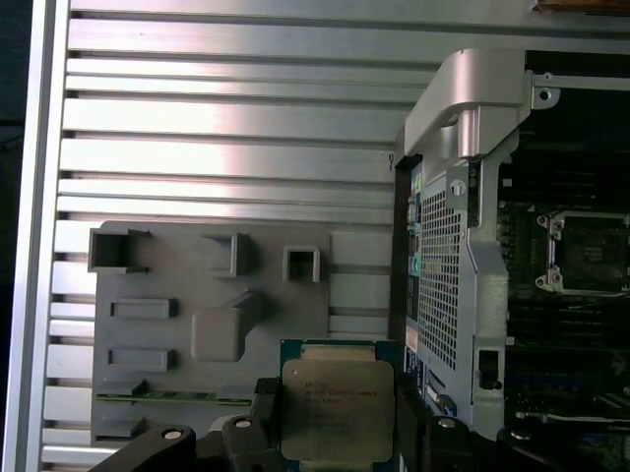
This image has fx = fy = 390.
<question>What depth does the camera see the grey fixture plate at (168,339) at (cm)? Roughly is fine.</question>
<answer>Estimated at 36 centimeters.</answer>
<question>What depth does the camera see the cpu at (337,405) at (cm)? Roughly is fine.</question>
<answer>Estimated at 15 centimeters.</answer>
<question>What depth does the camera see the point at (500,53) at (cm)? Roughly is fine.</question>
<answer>Estimated at 20 centimeters.</answer>
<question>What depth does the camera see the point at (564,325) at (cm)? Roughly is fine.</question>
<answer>Estimated at 34 centimeters.</answer>
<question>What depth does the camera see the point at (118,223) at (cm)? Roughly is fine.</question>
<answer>Estimated at 37 centimeters.</answer>
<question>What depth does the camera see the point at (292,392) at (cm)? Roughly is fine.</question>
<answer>Estimated at 15 centimeters.</answer>
